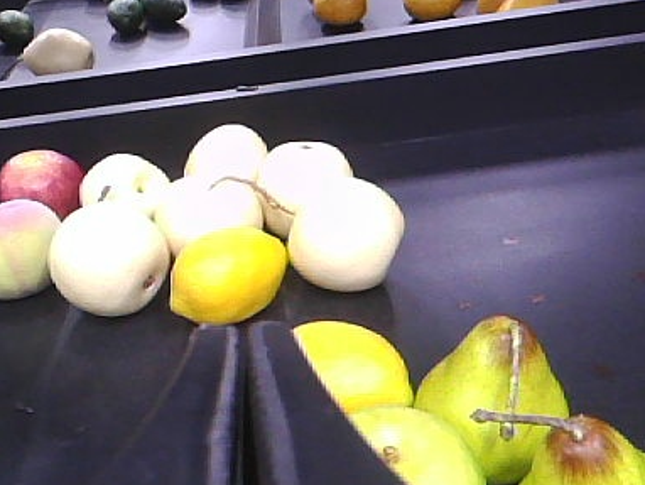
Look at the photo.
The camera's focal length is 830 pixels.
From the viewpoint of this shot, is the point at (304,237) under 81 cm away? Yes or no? yes
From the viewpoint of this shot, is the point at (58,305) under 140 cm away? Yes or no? yes
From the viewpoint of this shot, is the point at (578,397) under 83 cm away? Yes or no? yes
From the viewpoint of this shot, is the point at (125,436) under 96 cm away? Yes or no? yes
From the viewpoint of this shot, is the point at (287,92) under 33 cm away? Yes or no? no
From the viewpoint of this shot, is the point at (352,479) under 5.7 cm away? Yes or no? no
